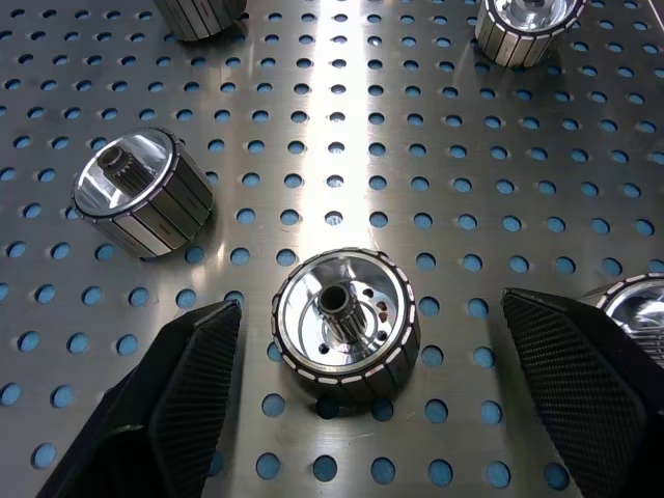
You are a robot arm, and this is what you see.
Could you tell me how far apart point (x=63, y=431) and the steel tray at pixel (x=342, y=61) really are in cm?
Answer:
15.7
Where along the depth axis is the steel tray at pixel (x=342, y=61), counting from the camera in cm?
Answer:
16.5
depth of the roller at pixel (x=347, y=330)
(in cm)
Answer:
9.4
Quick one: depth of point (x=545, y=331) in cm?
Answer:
8.6
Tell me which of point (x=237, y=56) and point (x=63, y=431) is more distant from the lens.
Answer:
point (x=237, y=56)
